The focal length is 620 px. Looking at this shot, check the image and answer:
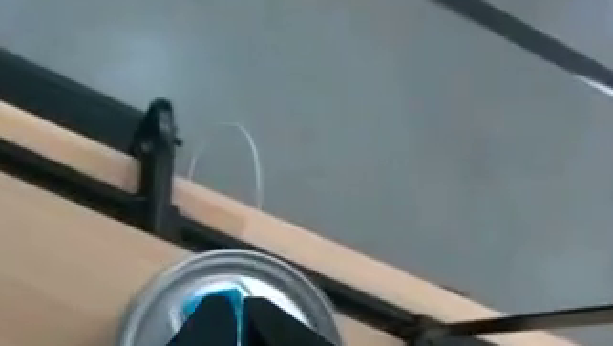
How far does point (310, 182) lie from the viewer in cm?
129.0

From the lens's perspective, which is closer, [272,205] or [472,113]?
[272,205]

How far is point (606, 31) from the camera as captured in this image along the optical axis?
1.805 metres

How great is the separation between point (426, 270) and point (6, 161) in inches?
45.43

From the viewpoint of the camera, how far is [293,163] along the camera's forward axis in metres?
1.287

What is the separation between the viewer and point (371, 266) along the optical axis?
350 millimetres

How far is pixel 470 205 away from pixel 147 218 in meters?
1.234

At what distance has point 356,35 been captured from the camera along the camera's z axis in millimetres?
1460

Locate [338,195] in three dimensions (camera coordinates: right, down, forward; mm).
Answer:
(62, 48, 1307)

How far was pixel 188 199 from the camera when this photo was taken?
31.3cm

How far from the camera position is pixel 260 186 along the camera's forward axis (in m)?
1.240

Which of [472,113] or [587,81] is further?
[587,81]

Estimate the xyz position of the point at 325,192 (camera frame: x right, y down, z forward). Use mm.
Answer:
(34, 40, 1295)

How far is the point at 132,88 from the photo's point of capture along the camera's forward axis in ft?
3.920

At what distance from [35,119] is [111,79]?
928mm

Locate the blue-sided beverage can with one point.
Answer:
(153, 327)

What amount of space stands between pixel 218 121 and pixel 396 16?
53.2 cm

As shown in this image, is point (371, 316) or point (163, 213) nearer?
point (163, 213)
